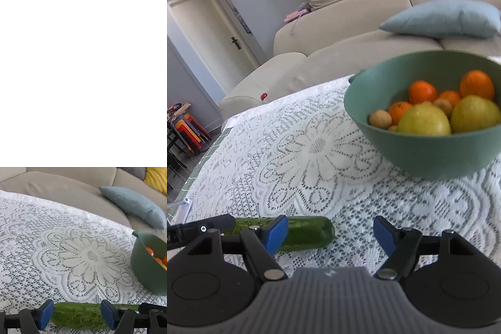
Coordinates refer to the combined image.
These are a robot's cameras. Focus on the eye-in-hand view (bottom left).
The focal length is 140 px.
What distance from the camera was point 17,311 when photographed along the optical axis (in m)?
0.17

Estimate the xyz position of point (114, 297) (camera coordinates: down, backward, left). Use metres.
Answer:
(0.087, -0.254, -0.060)

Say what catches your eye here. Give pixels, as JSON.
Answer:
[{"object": "white lace tablecloth", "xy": [19, 248]}]

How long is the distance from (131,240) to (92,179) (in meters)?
0.86

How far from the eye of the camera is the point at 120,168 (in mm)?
1153

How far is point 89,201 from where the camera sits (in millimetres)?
664

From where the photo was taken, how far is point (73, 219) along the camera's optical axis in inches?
17.67

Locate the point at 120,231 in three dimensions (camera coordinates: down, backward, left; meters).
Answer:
(-0.072, -0.518, -0.138)

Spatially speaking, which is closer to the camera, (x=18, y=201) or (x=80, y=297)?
(x=80, y=297)

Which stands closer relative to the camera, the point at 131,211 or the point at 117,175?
the point at 131,211

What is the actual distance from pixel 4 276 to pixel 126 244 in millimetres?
376

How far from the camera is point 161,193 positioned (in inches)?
49.70

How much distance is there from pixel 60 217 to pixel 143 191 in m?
1.15

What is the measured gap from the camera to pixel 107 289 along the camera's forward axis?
26.2 centimetres

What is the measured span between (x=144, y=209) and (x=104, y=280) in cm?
62.7

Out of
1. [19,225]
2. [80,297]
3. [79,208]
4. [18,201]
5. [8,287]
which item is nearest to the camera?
[8,287]

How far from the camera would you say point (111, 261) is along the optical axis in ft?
1.11

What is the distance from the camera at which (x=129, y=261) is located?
37.5 centimetres
